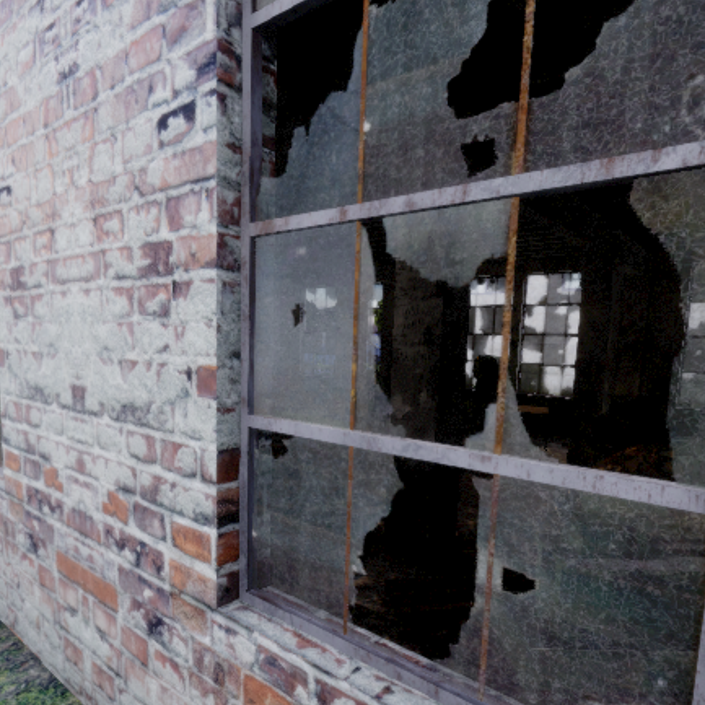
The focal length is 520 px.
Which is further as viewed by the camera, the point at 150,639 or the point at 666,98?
the point at 666,98

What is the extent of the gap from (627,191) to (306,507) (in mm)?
6639

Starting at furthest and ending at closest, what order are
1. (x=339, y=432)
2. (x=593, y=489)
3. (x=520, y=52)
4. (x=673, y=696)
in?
(x=520, y=52), (x=673, y=696), (x=339, y=432), (x=593, y=489)

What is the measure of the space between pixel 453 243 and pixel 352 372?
28.1ft

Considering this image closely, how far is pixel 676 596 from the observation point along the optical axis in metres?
2.29

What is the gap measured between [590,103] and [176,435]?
17.4ft

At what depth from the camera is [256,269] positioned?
2.20 metres

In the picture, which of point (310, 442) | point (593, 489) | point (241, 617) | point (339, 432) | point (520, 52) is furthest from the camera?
point (310, 442)

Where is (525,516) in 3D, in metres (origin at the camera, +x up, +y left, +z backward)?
(-2.18, -2.26, -6.60)

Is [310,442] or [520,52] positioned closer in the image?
[520,52]

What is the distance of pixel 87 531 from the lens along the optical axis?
2900 mm

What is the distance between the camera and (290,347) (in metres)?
19.5

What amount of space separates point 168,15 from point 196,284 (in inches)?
43.0

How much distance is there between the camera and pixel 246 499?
2184mm

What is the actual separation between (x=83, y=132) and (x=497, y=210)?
7807mm

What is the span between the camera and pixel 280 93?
210 inches

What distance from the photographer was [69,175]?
293 centimetres

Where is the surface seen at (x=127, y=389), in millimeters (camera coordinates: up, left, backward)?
(-198, 1107, -2574)

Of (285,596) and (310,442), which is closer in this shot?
(285,596)

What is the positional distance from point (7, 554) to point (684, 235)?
11852 mm

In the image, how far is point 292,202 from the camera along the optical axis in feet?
30.1

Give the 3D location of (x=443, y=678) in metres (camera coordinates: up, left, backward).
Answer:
(-1.09, -0.30, -1.62)

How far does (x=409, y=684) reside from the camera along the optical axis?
5.38 ft
